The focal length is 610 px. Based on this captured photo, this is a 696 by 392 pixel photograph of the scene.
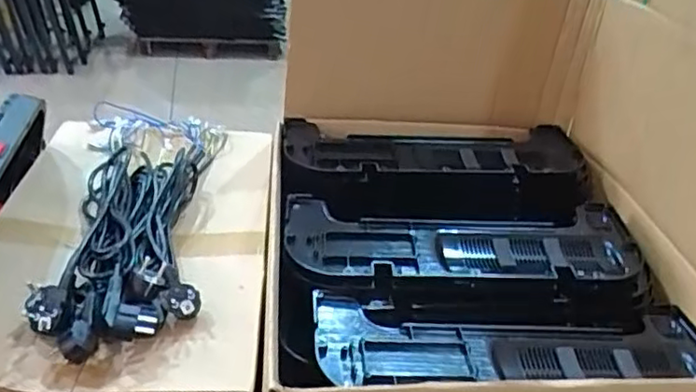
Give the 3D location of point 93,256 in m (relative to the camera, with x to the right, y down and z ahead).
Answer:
(-0.285, 0.067, 0.688)

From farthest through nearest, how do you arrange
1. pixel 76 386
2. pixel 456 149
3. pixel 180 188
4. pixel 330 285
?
pixel 456 149 > pixel 180 188 > pixel 330 285 > pixel 76 386

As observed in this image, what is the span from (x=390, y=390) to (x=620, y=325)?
357 mm

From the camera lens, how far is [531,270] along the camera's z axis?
2.621 feet

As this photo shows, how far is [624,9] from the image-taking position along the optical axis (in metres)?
0.882

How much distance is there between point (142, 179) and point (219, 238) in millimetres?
153

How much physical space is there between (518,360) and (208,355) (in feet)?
1.170

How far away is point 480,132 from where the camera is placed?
1.071 meters

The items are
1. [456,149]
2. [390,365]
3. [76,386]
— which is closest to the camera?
[76,386]

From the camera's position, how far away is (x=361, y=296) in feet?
2.501

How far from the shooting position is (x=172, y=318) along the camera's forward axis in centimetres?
67.1

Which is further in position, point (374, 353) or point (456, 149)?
point (456, 149)

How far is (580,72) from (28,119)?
33.21 inches

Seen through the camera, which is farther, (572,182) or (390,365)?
(572,182)

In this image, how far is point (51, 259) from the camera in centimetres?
74.4

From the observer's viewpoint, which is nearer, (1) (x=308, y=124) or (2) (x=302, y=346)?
(2) (x=302, y=346)

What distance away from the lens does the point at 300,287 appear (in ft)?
2.507

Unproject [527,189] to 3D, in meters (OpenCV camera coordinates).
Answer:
(0.264, -0.010, 0.904)

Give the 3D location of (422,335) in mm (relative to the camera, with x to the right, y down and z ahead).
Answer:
(87, 164, 720)

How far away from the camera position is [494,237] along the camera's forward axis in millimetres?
842

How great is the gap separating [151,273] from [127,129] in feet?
1.268

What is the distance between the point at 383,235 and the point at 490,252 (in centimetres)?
14.4

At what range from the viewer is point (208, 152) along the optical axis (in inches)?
38.08
